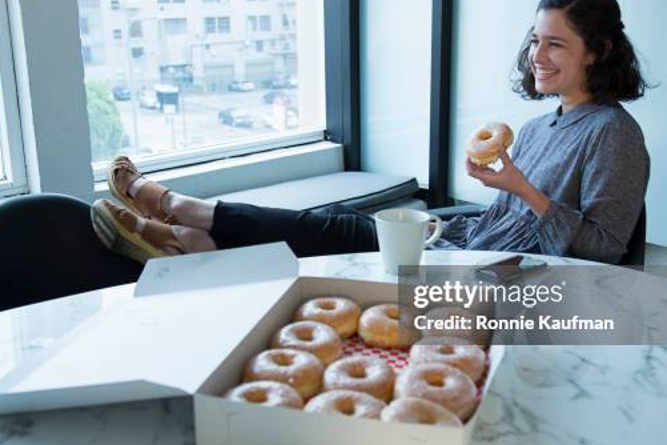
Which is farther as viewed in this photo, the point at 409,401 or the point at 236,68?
the point at 236,68

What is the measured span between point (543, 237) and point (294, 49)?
2.15 meters

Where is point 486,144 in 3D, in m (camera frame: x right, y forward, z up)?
(0.38, 1.93, 0.19)

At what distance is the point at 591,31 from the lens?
2.05 metres

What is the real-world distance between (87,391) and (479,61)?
2657 mm

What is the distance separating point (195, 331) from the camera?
1.06 meters

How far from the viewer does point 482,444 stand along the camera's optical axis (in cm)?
92

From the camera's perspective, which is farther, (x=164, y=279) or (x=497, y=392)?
(x=164, y=279)

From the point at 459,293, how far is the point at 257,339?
15.6 inches

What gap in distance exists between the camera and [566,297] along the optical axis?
1.38 metres

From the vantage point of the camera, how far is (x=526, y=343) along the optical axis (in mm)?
1202

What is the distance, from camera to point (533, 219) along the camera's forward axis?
80.1 inches

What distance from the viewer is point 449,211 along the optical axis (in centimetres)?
231

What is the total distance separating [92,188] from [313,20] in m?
1.49

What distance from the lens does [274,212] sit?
2129mm

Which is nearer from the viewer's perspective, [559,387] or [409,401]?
[409,401]

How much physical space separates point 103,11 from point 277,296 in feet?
7.09

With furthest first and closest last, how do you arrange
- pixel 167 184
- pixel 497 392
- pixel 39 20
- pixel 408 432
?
pixel 167 184 → pixel 39 20 → pixel 497 392 → pixel 408 432

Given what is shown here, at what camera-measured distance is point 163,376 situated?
918 millimetres

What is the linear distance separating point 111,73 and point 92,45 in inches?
5.2

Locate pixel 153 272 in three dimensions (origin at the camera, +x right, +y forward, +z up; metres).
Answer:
(-0.30, 1.28, -0.08)

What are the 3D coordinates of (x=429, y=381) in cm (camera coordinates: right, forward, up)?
(12, 97, -20)

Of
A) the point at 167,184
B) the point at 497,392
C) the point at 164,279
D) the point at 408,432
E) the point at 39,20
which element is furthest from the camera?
the point at 167,184
